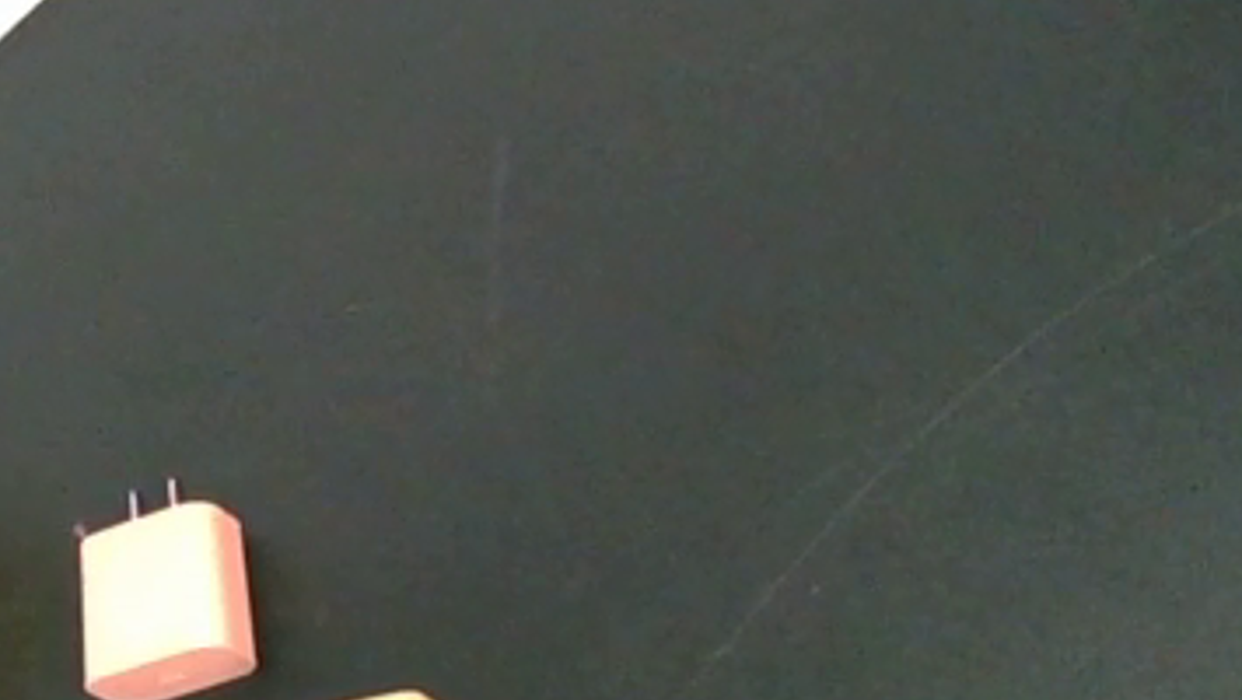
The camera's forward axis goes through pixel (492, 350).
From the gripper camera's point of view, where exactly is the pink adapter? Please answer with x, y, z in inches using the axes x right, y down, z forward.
-3.3, 2.6, 14.1
